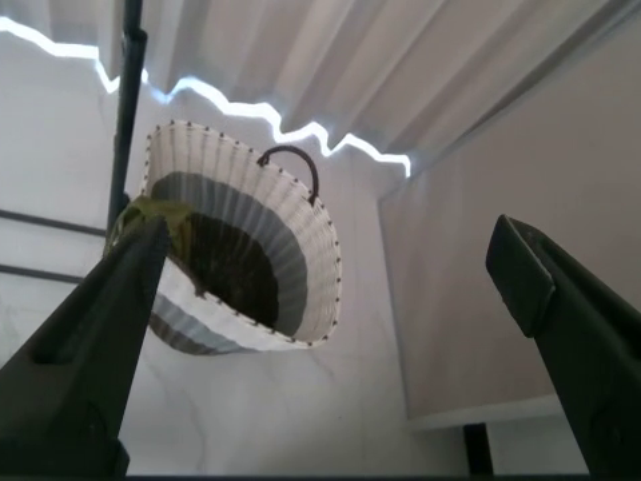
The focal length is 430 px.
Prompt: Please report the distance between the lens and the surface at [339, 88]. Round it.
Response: Maybe 143 centimeters.

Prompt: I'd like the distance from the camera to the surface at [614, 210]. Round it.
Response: I'd say 94 centimeters.

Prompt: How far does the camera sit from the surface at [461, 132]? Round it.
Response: I'd estimate 155 centimeters.

